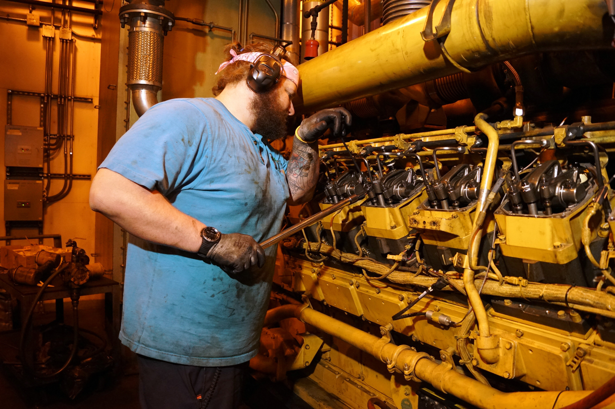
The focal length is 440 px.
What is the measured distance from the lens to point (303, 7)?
3.54 meters

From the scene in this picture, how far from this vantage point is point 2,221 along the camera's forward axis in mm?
5594

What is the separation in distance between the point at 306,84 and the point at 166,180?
111cm

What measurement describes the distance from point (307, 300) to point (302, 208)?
0.61m

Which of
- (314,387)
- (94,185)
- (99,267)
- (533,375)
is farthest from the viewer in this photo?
(99,267)

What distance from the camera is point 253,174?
5.03 feet

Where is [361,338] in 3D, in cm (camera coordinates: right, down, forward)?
(28, 71, 228)

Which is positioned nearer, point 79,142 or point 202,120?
point 202,120

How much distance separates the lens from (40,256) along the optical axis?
388 cm

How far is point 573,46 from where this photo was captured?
4.16 ft

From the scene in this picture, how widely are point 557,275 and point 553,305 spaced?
12 cm

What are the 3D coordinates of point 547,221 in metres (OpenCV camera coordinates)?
(0.76, 0.05, 1.38)

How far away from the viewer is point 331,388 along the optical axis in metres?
2.88

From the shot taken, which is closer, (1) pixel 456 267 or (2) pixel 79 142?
(1) pixel 456 267

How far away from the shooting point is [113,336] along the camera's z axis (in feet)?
11.4

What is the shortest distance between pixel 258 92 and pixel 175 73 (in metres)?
2.40

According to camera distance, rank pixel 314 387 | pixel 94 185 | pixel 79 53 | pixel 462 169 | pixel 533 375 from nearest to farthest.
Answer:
pixel 94 185
pixel 533 375
pixel 462 169
pixel 314 387
pixel 79 53

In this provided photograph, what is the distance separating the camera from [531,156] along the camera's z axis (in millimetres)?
1722

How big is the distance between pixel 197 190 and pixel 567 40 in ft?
3.96

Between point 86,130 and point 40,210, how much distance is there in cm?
123

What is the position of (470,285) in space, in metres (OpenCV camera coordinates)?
(0.59, 0.29, 1.57)

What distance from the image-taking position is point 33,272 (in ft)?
11.8

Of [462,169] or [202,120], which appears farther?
[462,169]
